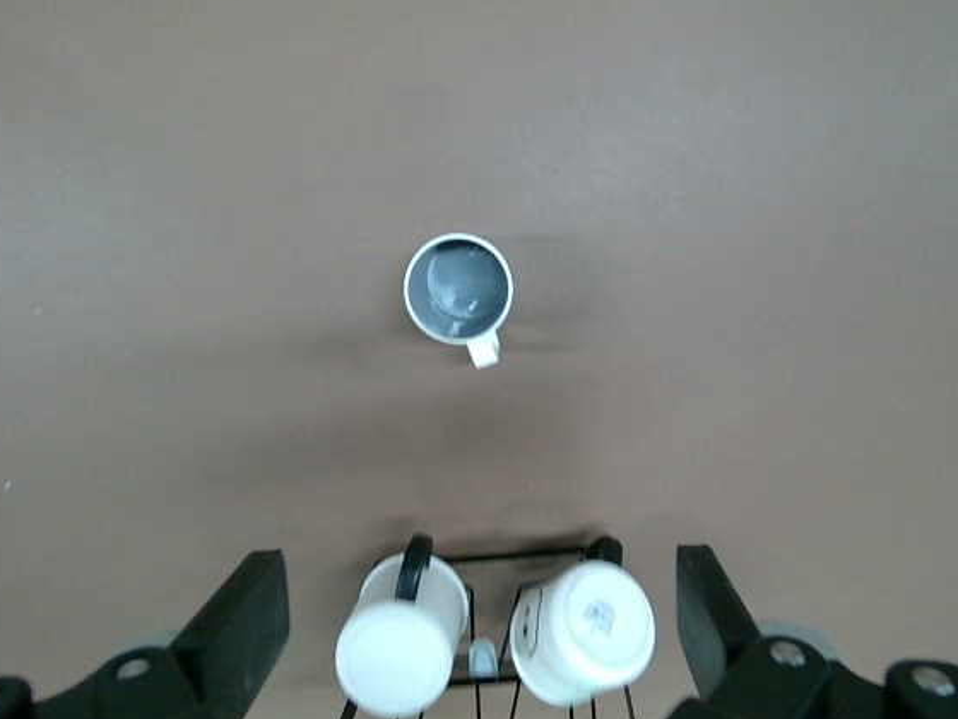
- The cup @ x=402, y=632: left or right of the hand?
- left
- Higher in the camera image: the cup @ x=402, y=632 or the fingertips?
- the fingertips
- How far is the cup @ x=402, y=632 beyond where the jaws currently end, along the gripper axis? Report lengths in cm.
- approximately 29.7 cm
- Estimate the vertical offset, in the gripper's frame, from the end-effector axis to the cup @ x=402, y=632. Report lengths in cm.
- down: 20.6 cm
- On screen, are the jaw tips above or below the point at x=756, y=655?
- above
